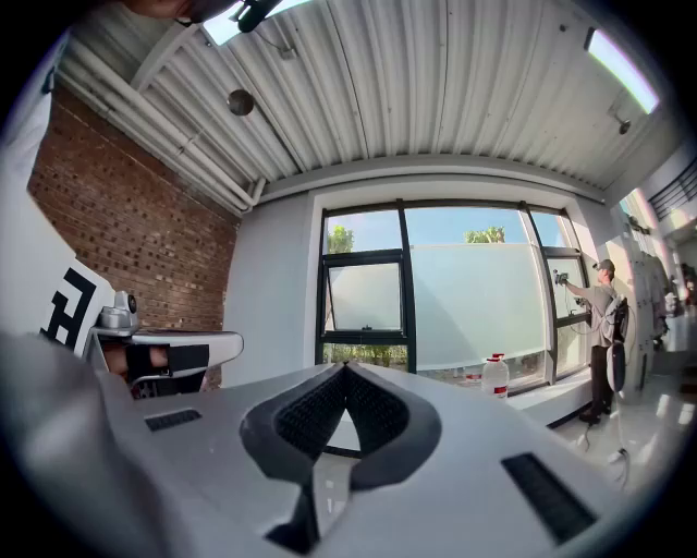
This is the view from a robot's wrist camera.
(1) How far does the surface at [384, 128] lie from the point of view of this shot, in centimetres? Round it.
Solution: 120 centimetres
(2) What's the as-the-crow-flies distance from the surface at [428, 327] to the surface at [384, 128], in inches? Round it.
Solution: 77 inches
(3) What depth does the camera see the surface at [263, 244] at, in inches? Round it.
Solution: 73 inches
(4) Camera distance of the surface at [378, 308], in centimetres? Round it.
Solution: 187 centimetres
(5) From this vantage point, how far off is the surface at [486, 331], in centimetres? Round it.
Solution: 132 centimetres
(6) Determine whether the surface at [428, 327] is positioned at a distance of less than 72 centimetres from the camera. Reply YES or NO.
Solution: NO
